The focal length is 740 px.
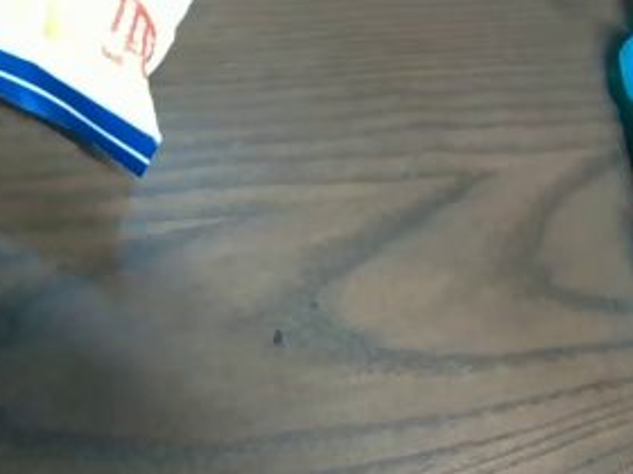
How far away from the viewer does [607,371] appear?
280 millimetres

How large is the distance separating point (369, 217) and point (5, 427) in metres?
0.141

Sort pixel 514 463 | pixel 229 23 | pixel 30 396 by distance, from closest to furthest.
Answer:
pixel 30 396, pixel 514 463, pixel 229 23

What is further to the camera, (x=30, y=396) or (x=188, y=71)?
(x=188, y=71)

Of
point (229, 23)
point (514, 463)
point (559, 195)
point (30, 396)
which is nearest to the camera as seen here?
point (30, 396)

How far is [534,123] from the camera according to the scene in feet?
1.045

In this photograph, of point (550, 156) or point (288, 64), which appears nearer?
point (288, 64)

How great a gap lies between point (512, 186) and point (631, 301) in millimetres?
65

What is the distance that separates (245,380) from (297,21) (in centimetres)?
14.7

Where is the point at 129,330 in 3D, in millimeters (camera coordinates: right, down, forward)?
(-57, 29, 221)

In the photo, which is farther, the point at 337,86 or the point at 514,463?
the point at 337,86

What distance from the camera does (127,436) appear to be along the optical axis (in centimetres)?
20.8

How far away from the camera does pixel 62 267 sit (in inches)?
8.69

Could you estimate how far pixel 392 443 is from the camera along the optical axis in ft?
0.780

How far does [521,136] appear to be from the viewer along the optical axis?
0.312 metres

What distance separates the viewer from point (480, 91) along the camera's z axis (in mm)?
314

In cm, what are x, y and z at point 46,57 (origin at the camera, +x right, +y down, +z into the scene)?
(-7.5, -5.0, 20.0)

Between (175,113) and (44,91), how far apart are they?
55 mm

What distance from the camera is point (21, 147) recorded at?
0.757 ft

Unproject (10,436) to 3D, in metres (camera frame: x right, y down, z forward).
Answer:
(-0.085, 0.056, 0.197)

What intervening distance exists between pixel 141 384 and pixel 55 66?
0.095 metres

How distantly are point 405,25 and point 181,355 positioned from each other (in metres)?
0.173

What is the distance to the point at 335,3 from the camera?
306 mm
